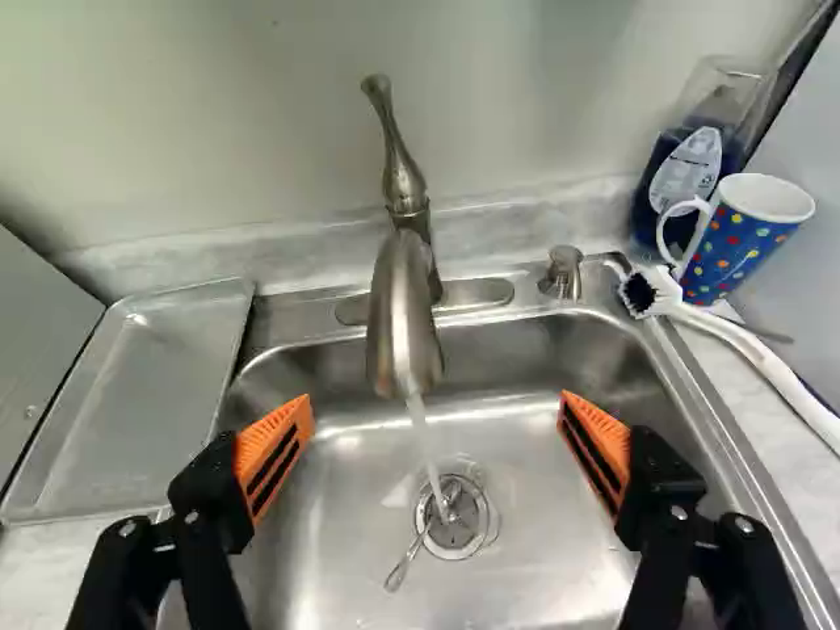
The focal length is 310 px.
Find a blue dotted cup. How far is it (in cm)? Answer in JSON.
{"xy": [754, 213], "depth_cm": 30.0}
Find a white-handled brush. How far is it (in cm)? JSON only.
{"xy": [649, 294], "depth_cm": 37.8}
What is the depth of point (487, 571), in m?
0.440
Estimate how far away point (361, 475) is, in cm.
52.2
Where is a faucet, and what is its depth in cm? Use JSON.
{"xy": [403, 355], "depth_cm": 18.9}
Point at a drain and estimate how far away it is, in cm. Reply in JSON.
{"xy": [456, 538], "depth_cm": 46.7}
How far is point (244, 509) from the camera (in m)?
0.118
